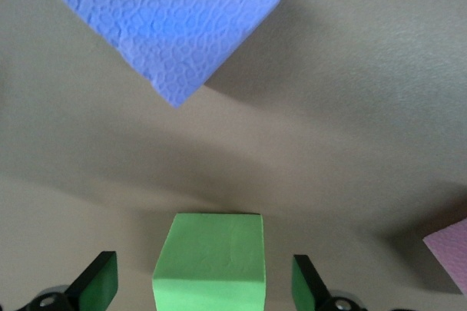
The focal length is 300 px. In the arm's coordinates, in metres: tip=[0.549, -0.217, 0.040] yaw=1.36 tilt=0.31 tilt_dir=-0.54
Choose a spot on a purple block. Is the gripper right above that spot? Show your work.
Purple block: at (173, 21)
Where the gripper would land: (204, 268)
Gap right in the picture ≈ -0.004 m
Gap up in the picture ≈ 0.124 m
Picture right, in the arm's axes = (cos(yaw), sin(yaw)) = (cos(1.36), sin(1.36)) = (0.209, 0.978)
Picture up, in the arm's axes = (-sin(yaw), cos(yaw)) = (-0.978, 0.209)
Move = gap right × picture right + gap up × picture up = -0.004 × (0.209, 0.978) + 0.124 × (-0.978, 0.209) = (-0.122, 0.022) m
Goal = tip + move = (0.549, -0.217) + (-0.122, 0.022) = (0.427, -0.195) m
Distance to move = √((-0.122)² + 0.022²) = 0.124 m
Lined up (within 0.02 m)? 0.124 ≥ 0.02, so no
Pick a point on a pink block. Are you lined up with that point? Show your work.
Pink block: at (447, 243)
Where the gripper would land: (204, 268)
Gap right in the picture ≈ 0.148 m
Gap up in the picture ≈ -0.003 m
Picture right, in the arm's axes = (cos(yaw), sin(yaw)) = (cos(1.36), sin(1.36)) = (0.209, 0.978)
Picture up, in the arm's axes = (-sin(yaw), cos(yaw)) = (-0.978, 0.209)
Move = gap right × picture right + gap up × picture up = 0.148 × (0.209, 0.978) + (-0.003) × (-0.978, 0.209) = (0.034, 0.144) m
Goal = tip + move = (0.549, -0.217) + (0.034, 0.144) = (0.583, -0.073) m
Distance to move = √(0.034² + 0.144²) = 0.148 m
Lined up (within 0.02 m)? 0.148 ≥ 0.02, so no
